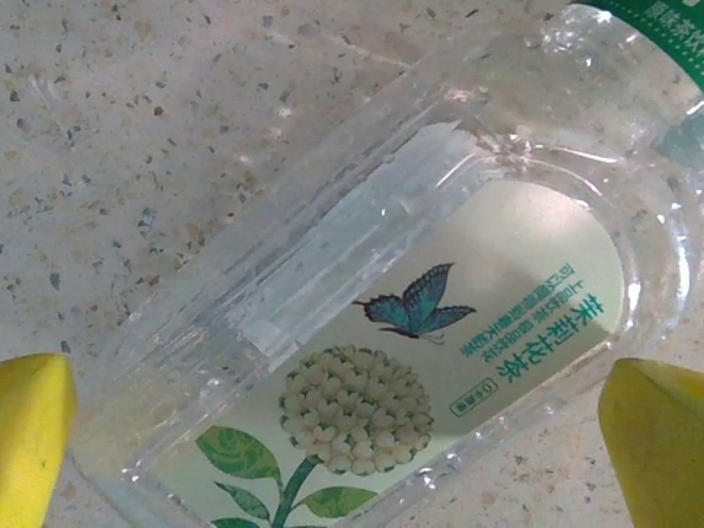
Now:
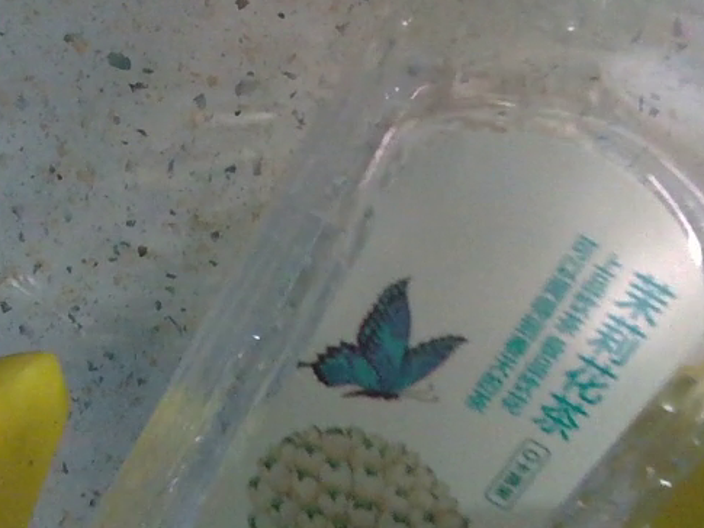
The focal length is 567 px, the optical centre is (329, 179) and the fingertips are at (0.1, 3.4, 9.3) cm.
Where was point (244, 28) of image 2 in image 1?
out of view
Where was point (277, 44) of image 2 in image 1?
[349, 11]
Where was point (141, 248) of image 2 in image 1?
[158, 109]
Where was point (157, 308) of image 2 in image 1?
[147, 161]
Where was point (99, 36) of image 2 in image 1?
out of view
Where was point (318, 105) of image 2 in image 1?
[357, 74]
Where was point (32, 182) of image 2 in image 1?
[93, 9]
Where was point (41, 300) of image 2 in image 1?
[49, 107]
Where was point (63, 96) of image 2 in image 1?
out of view
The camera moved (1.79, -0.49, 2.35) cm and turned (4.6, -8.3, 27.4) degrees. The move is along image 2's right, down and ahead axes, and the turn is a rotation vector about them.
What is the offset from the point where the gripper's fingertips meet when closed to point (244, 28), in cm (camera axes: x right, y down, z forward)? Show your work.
In image 1: out of view, so can't triangulate
Depth ≈ 11.4 cm
Right of the camera = (x − centre x) × depth ÷ focal length = (244 − 329) × 11.4 ÷ 567 = -1.7 cm
Down from the camera = (y − centre y) × depth ÷ focal length = (28 − 179) × 11.4 ÷ 567 = -3.0 cm
Offset = (right, down, depth) − fingertips = (-1.7, -3.0, 11.4) − (0.1, 3.4, 9.3) = (-1.8, -6.4, 2.1) cm
If I closed now, would that point be between the fingertips? no
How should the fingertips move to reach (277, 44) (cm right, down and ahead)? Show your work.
In image 1: (349, 11)
Lens distortion: small
With the camera's turn undone = (349, 11) rotated by (-4.6, 8.3, -27.4) degrees = (359, 47)
Parallax in x = 359 − 277 = 82 px
Pixels from centre = 359 − 329 = 30 px
Depth = (focal length × move right − pixels from centre × move ahead) ÷ parallax = (567 × 1.79 − 30 × 2.35) ÷ 82 = (1014.93 − 70.5) ÷ 82 = 944.43 ÷ 82 = 11.5 cm
Right of the camera = (x − centre x) × depth ÷ focal length = (277 − 329) × 11.5 ÷ 567 = -1.1 cm
Down from the camera = (y − centre y) × depth ÷ focal length = (44 − 179) × 11.5 ÷ 567 = -2.7 cm
Offset = (right, down, depth) − fingertips = (-1.1, -2.7, 11.5) − (0.1, 3.4, 9.3) = (-1.2, -6.1, 2.2) cm
If I closed now, would that point be between the fingertips? no
